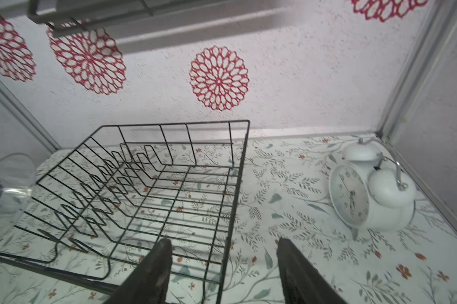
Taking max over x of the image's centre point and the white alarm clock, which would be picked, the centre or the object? The object
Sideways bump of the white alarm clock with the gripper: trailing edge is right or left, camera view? Left
